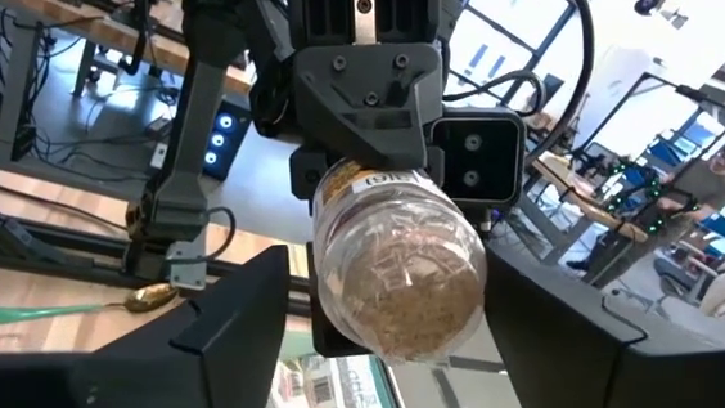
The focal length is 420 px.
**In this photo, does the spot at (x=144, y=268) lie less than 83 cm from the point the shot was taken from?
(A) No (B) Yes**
B

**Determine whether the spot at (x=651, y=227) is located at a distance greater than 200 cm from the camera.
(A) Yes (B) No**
A

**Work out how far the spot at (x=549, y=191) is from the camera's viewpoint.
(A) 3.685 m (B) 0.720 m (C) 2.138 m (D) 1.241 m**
A

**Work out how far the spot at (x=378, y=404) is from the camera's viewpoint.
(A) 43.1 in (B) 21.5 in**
B

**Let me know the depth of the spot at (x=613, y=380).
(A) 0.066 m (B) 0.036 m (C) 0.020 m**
A

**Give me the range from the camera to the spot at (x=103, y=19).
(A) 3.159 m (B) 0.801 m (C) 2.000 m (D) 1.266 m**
D

